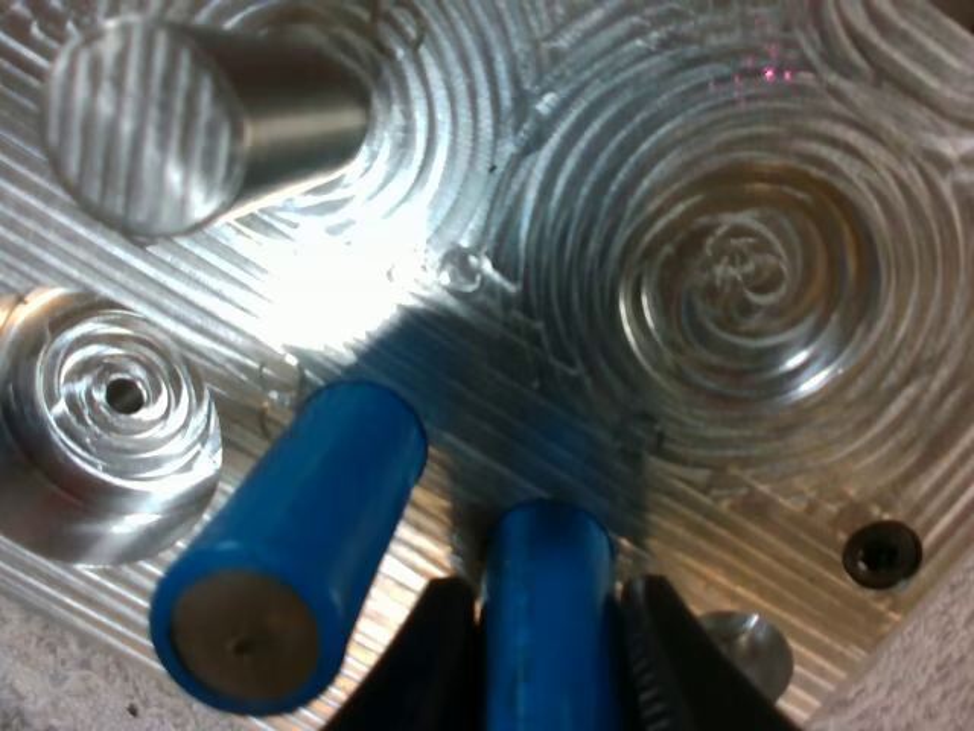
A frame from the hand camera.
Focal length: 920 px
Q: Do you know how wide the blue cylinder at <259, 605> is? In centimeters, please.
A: It's about 1.7 centimeters across.
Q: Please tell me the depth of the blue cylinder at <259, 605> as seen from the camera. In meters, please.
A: I'd estimate 0.083 meters.
